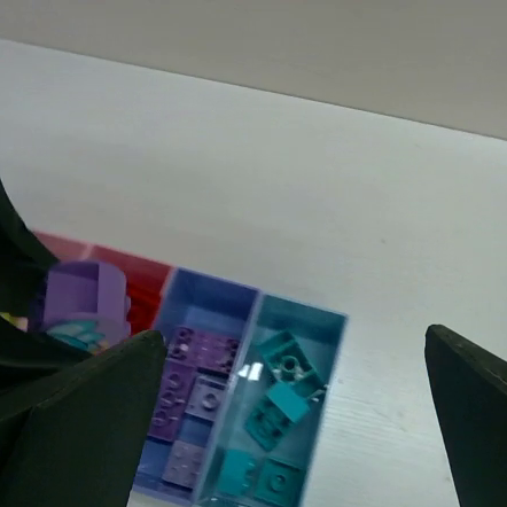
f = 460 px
Operator: Right or left: which way to slide the gripper toward the purple brick at (178, 377)? Tell me briefly.
Robot: My answer: left.
Operator: Question for the scene: gripper goes 40 millimeters ahead in its facing direction — is the purple brick at (178, 377) still beyond it?
Robot: yep
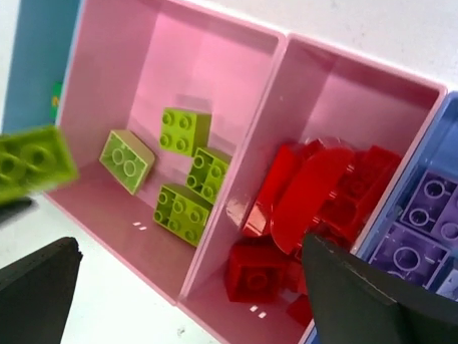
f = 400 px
Operator: Right or left: which way to slide the gripper toward the purple brick at (434, 192)? Tell me briefly.
Robot: My answer: right.
Operator: Question for the scene: gripper goes 30 millimeters ahead in its facing direction — is the purple brick at (434, 192) still beyond it?
Robot: yep
